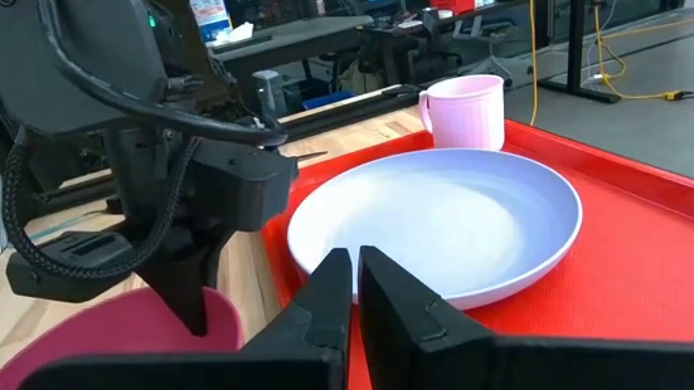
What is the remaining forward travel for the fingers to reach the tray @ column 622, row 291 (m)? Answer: It's 0.145 m.
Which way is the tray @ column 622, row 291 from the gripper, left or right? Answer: The answer is right.
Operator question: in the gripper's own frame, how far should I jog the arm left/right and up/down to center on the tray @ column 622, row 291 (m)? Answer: Go 0.205 m right and 0.107 m down.
